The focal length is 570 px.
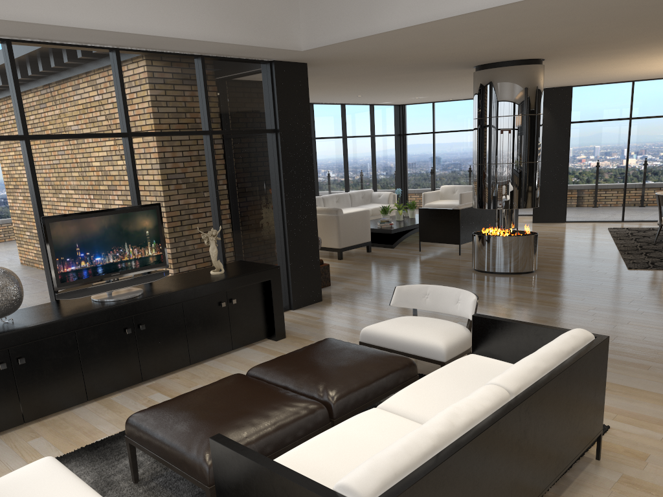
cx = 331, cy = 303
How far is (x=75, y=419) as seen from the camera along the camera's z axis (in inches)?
165

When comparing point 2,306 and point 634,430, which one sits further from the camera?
point 2,306

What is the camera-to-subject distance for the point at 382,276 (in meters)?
8.16

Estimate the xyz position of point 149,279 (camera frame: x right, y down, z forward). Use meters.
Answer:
(-1.56, -0.21, 4.90)

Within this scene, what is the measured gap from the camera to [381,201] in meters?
12.9

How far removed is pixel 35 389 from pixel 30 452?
0.55 m

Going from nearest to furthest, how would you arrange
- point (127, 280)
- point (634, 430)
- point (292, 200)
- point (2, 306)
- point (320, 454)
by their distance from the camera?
point (320, 454), point (634, 430), point (2, 306), point (127, 280), point (292, 200)

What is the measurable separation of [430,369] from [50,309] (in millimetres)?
3042

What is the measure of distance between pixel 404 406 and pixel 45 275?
3366 mm

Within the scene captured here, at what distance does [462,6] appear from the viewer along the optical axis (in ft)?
14.2

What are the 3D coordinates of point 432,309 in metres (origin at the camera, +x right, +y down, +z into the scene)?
(0.84, 0.05, 4.71)

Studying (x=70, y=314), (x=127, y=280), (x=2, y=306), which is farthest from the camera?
(x=127, y=280)

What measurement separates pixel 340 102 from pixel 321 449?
10.8 m

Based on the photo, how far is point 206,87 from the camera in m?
5.51

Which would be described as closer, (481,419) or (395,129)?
(481,419)

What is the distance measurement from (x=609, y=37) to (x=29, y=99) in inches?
216

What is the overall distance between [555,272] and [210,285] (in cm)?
502

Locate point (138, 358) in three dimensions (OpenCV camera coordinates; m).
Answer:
(-1.58, 0.45, 4.70)

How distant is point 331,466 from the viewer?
7.94 feet

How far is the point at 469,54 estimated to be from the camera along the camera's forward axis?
6.43 meters

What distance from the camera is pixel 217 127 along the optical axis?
573 cm

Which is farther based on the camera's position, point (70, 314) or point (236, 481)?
point (70, 314)

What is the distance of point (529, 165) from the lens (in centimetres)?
742
